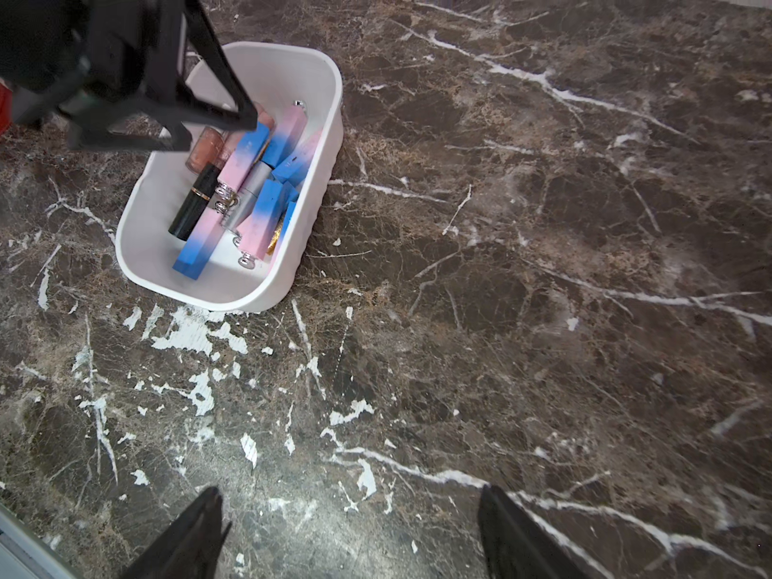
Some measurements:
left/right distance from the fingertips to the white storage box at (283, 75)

left 7.2 cm

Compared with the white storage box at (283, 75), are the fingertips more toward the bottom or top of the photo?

bottom

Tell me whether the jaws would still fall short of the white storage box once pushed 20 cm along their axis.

yes

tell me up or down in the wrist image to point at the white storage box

up

